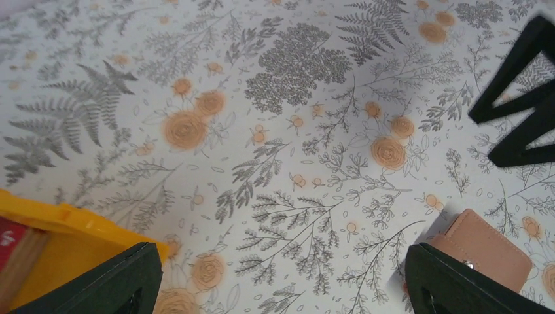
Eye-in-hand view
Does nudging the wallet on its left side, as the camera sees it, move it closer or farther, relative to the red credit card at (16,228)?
Farther.
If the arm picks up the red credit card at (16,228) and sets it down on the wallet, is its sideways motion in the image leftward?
No.
